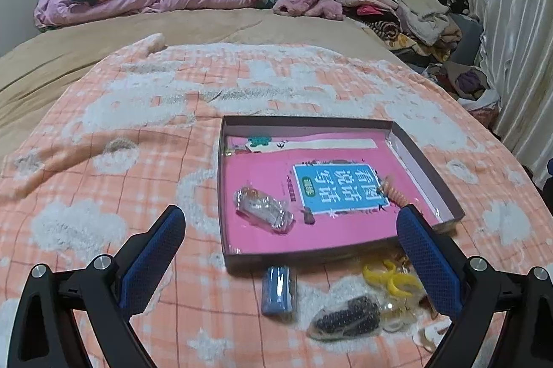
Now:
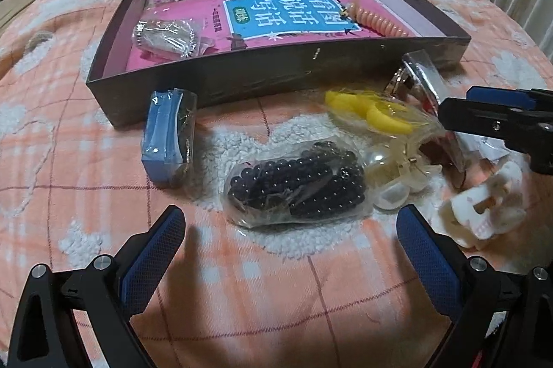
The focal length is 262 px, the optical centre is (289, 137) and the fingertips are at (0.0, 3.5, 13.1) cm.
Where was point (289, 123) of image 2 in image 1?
[341, 281]
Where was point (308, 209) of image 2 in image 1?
[351, 332]
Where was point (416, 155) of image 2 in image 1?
[411, 305]
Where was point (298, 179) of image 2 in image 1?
[349, 320]
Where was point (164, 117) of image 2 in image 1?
[281, 285]
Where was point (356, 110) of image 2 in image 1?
[381, 282]
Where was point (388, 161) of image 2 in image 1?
[394, 308]
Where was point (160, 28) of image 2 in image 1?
[257, 201]
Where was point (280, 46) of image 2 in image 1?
[346, 245]
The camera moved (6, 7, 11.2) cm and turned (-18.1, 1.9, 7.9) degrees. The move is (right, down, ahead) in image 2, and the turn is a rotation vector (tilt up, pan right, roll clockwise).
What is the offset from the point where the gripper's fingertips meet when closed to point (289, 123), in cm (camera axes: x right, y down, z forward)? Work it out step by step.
Same point in image 1: (341, 281)
Lens distortion: too large to triangulate
Estimated depth ~ 16.2 cm
Right of the camera = (x - centre x) * depth / focal length = (289 - 289) * 16.2 / 262 = 0.0 cm
Down from the camera = (y - centre y) * depth / focal length = (123 - 137) * 16.2 / 262 = -0.9 cm
From the fingertips = (right, down, depth) - fingertips = (0.0, -0.9, 16.2) - (0.0, 3.5, 13.1) = (0.0, -4.4, 3.1) cm
Between the fingers? no
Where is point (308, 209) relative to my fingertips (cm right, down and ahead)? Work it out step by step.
Same point in image 1: (351, 332)
Lens distortion: too large to triangulate
Estimated depth ~ 11.8 cm
Right of the camera = (x - centre x) * depth / focal length = (308 - 289) * 11.8 / 262 = 0.9 cm
Down from the camera = (y - centre y) * depth / focal length = (209 - 137) * 11.8 / 262 = 3.2 cm
From the fingertips = (right, down, depth) - fingertips = (0.9, 3.2, 11.8) - (0.0, 3.5, 13.1) = (0.9, -0.3, -1.3) cm
Between the fingers? yes
